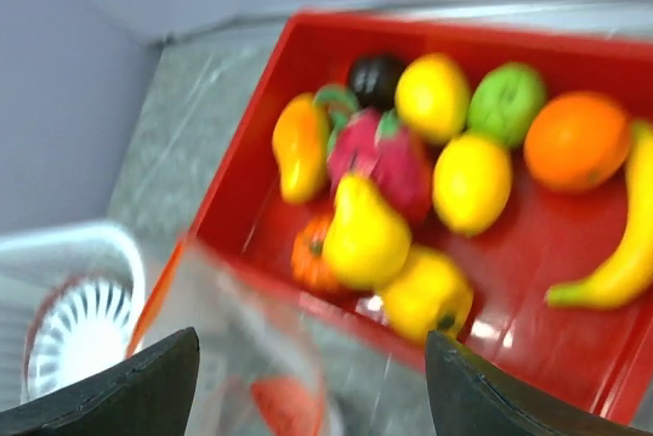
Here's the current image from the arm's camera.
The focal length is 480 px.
Question: Considering only the image's vertical axis, to reach the small yellow lemon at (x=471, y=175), which way does the tray at (x=592, y=358) need to move?
a) down
b) up
Answer: b) up

Question: Where is the large yellow fruit at (x=431, y=91) vertically in the frame compared to the small pumpkin, up or down?
a) down
b) up
Answer: b) up

Question: With an aperture of 10 cm, is the gripper wide enough for the small yellow lemon?
a) No
b) Yes
Answer: b) Yes

Question: In the picture, is the small yellow lemon further left or further right than the small pumpkin?
a) left
b) right
Answer: b) right

Question: With the small yellow lemon as reference, select right or left: where is the tray at (x=592, y=358) in the image?
a) right
b) left
Answer: a) right

Question: When the tray at (x=592, y=358) is moved to the large yellow fruit at (x=431, y=91), does it go right or left in the photo?
a) right
b) left
Answer: b) left

